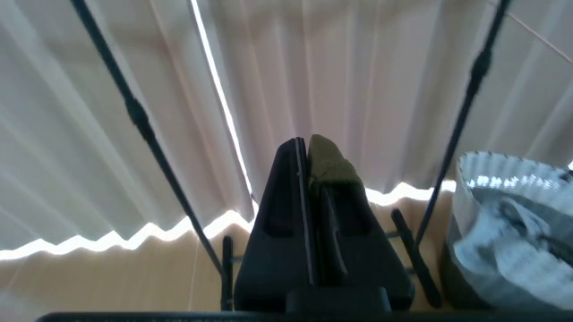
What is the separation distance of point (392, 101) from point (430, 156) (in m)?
0.35

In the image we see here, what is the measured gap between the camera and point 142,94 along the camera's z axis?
869 millimetres

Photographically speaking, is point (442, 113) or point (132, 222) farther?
point (132, 222)

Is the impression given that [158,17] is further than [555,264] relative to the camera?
Yes

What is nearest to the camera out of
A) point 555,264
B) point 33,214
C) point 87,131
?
point 555,264

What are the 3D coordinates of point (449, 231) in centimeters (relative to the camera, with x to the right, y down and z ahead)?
(54.7, 23.5, 96.3)

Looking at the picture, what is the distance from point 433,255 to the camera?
3.666 ft

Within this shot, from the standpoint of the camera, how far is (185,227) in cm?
134.8

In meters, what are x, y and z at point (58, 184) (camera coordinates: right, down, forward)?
(-0.858, 0.094, 1.110)

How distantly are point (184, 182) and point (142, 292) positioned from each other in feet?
1.58

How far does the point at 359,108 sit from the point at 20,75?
100.9 cm

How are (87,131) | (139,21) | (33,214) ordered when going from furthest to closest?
1. (33,214)
2. (87,131)
3. (139,21)

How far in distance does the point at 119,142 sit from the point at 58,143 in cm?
20.7

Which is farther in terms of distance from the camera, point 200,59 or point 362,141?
point 362,141

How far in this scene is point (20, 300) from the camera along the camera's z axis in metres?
1.20

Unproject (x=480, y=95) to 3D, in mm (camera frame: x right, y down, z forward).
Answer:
(663, -219, 987)

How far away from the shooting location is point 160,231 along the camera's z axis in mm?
1354

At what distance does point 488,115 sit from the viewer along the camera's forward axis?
1.05 meters

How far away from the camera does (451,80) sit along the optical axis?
3.094ft

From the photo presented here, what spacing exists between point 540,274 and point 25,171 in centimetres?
159.6

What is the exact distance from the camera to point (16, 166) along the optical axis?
1.04 meters

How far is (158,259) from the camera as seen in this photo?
126.2cm

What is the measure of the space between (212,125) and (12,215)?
3.232ft
